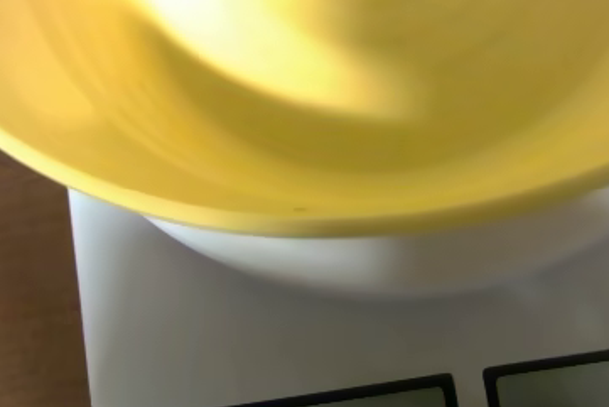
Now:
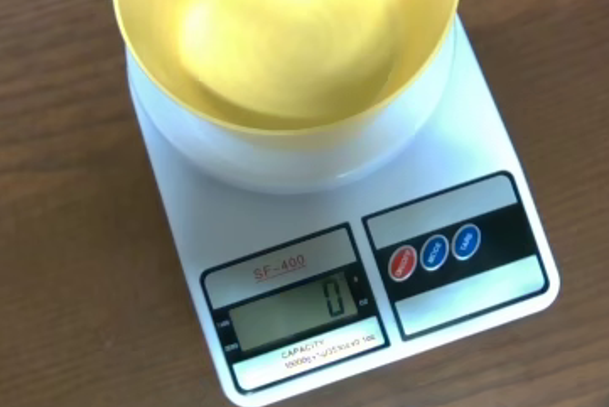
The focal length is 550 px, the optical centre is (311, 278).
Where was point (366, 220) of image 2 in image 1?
[496, 378]
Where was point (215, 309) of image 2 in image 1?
out of view
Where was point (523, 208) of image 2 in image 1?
out of view
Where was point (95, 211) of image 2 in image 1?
out of view
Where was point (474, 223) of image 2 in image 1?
out of view
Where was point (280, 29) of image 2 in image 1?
out of view
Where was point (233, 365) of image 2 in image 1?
out of view
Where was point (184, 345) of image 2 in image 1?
out of view
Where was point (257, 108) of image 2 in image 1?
[271, 89]
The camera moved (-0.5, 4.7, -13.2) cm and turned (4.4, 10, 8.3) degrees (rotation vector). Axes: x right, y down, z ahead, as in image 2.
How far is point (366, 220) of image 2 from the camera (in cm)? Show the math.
Match in image 1: (496, 378)
Lens distortion: small
Corrected for the turn = (496, 378) rotated by (-4.4, -10, -8.3) degrees = (411, 397)
Disparity in y = 397 - 220 = 177 px
Pixels from centre = 397 - 278 = 119 px
Depth = (focal length * move down - pixels from centre * move ahead) / disparity = (550 * 4.7 - 119 * (-13.2)) / 177 = (2585 - (-1570.8)) / 177 = 4155.8 / 177 = 23.5 cm
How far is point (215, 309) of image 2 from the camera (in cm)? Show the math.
Match in image 1: out of view, so can't triangulate
Estimated depth ~ 23.2 cm
